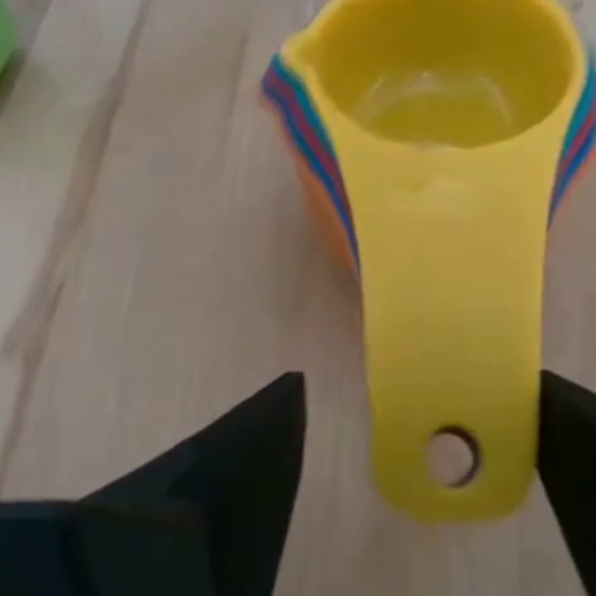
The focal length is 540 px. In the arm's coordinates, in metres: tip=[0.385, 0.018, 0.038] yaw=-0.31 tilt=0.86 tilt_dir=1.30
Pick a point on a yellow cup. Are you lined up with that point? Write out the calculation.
Yellow cup: pixel (451, 100)
Spot straight below the gripper: (412, 391)
Error right in the picture ≈ 0.015 m
Error up in the picture ≈ 0.085 m
Picture right, in the arm's axes = (cos(yaw), sin(yaw)) = (cos(-0.31), sin(-0.31)) = (0.952, -0.305)
Picture up, in the arm's axes = (-sin(yaw), cos(yaw)) = (0.305, 0.952)
Move = error right × picture right + error up × picture up = 0.015 × (0.952, -0.305) + 0.085 × (0.305, 0.952) = (0.040, 0.076) m
Goal = tip + move = (0.385, 0.018) + (0.040, 0.076) = (0.425, 0.094) m
Length of the move = √(0.040² + 0.076²) = 0.086 m
Lined up (within 0.02 m)? 0.086 ≥ 0.02, so no
